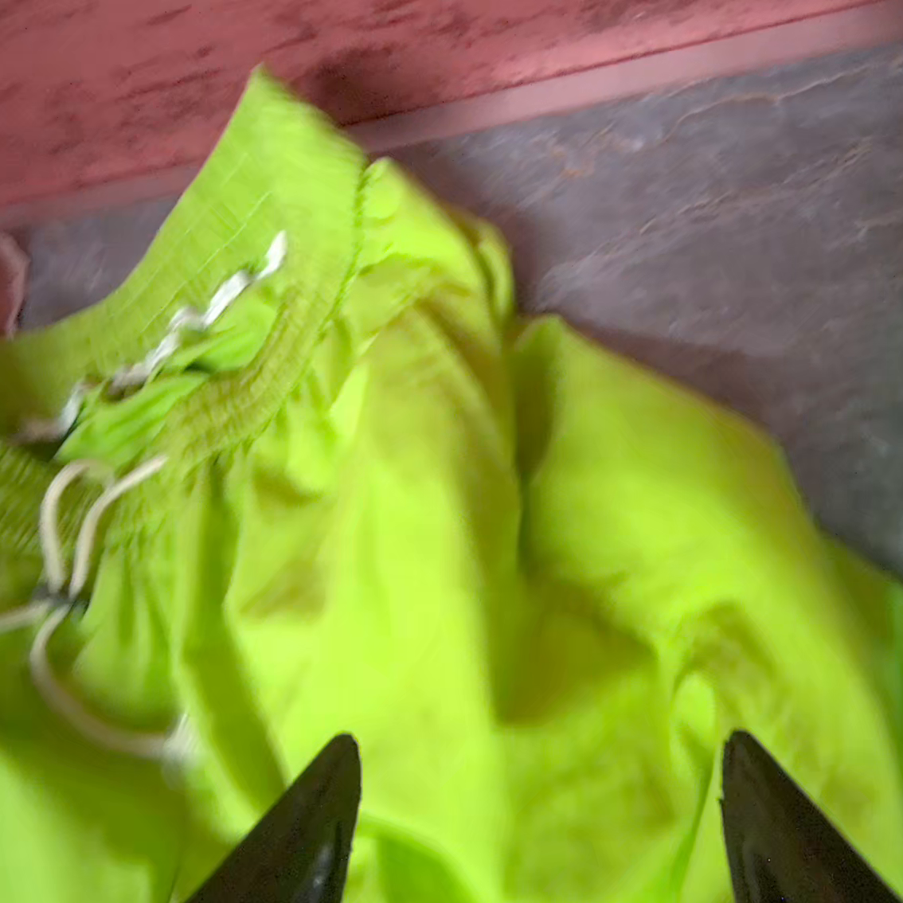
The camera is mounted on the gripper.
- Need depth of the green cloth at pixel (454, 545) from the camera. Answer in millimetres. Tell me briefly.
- The depth is 178 mm.
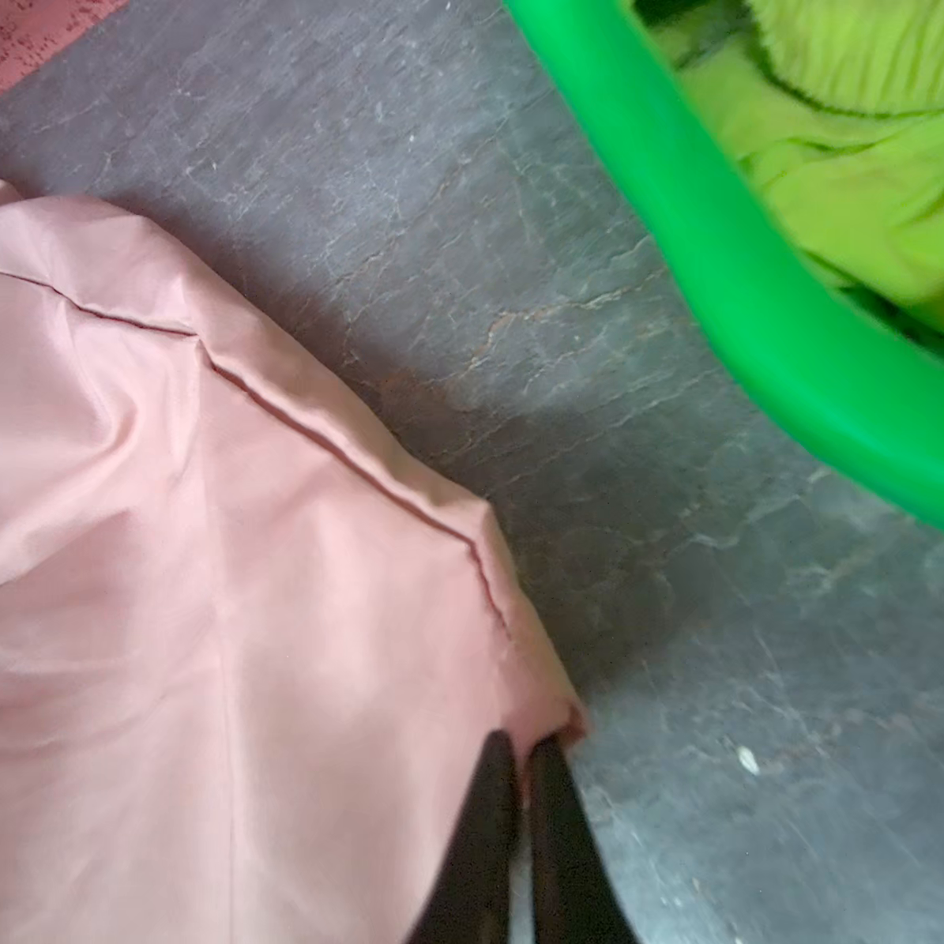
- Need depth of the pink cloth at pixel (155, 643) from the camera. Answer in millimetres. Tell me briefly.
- The depth is 187 mm.
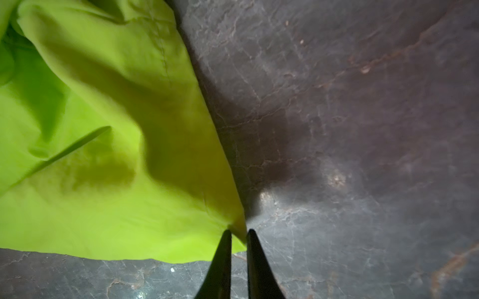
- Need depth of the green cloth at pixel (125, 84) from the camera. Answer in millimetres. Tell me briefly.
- The depth is 117 mm.
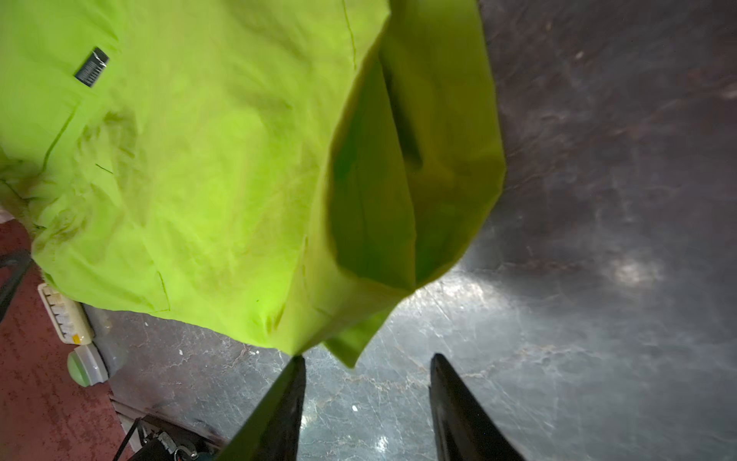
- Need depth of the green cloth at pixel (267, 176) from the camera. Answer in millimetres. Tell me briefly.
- The depth is 156 mm.
